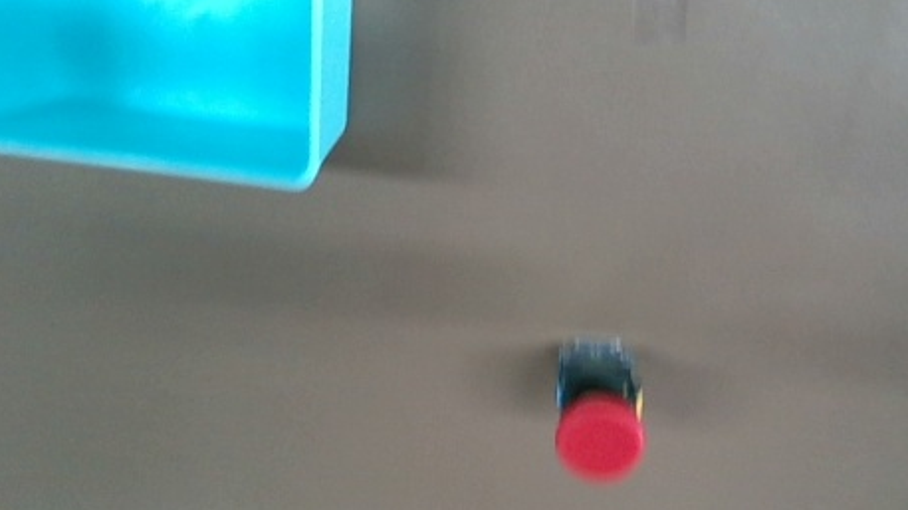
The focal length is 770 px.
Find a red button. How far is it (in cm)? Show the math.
Location: (601, 439)
Endpoints: (556, 438), (645, 438)
Apparent span = 645 - 556 = 89 px
Actual span ~ 3.9 cm
Distance from the camera = focal length * actual span / apparent span = 770 * 3.9 / 89 = 33.7 cm
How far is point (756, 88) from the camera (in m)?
0.353
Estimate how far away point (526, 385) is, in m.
0.407
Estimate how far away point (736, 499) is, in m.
0.434
